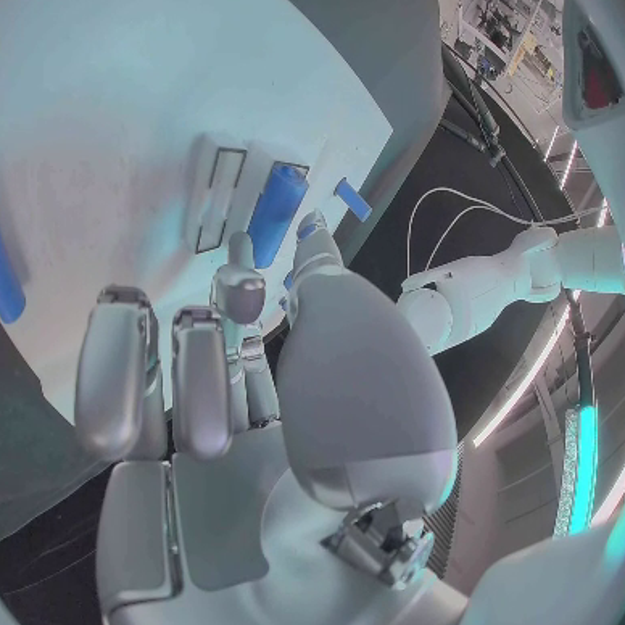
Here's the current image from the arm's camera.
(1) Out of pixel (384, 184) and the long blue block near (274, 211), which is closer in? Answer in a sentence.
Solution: For pixel (384, 184) versus the long blue block near (274, 211), closer to the camera is the long blue block near (274, 211).
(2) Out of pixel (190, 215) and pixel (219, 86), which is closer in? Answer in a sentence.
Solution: For pixel (190, 215) versus pixel (219, 86), closer to the camera is pixel (219, 86).
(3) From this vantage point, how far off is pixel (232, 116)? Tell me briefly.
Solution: The depth of pixel (232, 116) is 8.6 cm.
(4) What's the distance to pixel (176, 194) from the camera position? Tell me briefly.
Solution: The distance from the camera to pixel (176, 194) is 8.9 cm.
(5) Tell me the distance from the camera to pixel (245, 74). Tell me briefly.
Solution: The depth at pixel (245, 74) is 7.5 cm.
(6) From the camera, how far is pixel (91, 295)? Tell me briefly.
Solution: Pixel (91, 295) has a depth from the camera of 7.6 cm.
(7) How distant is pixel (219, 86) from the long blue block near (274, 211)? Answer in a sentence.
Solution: Measured in 3D, the distance from the long blue block near (274, 211) to pixel (219, 86) is 6.8 cm.
